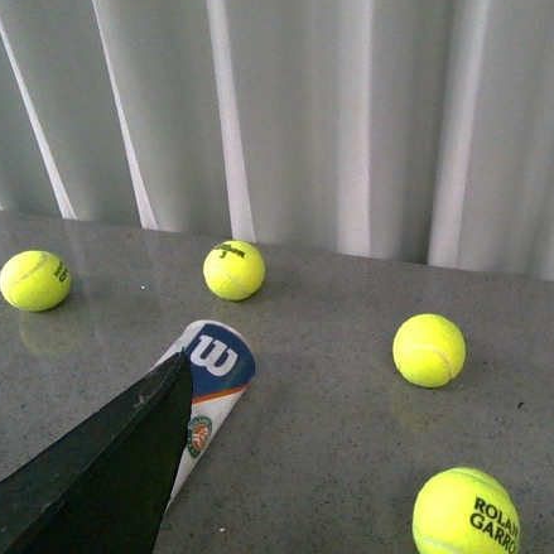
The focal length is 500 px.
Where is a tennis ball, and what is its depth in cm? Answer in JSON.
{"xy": [466, 515], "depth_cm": 29.9}
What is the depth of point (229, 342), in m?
0.429
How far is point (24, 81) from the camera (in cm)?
63.1
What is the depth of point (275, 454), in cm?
41.0
